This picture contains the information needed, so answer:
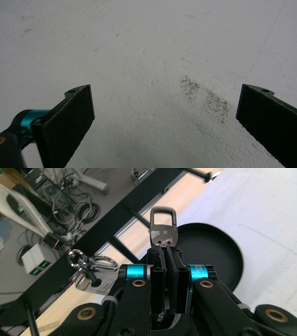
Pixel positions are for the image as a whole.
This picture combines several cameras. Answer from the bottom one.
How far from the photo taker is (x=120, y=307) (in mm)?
57

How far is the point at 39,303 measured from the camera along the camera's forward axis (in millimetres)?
145

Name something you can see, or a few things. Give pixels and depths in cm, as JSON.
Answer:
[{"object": "oval black tray", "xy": [213, 247], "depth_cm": 29.1}]

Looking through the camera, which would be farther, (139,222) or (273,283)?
(139,222)

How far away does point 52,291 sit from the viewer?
144 millimetres

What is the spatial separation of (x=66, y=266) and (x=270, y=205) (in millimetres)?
363

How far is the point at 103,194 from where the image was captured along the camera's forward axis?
4.775 ft

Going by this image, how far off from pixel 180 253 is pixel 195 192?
0.31 m

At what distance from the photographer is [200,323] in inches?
2.71

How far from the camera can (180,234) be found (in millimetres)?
320

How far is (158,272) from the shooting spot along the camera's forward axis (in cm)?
8.3

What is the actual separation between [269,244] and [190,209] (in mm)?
165

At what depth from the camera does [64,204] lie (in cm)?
141.4

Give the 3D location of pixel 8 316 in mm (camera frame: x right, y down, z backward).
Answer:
(-128, 59, -139)

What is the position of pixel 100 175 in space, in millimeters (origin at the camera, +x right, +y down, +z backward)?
(-505, -807, -1589)

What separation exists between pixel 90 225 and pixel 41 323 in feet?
3.56

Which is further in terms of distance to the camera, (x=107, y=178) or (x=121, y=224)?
(x=107, y=178)

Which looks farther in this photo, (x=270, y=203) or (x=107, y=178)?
(x=107, y=178)
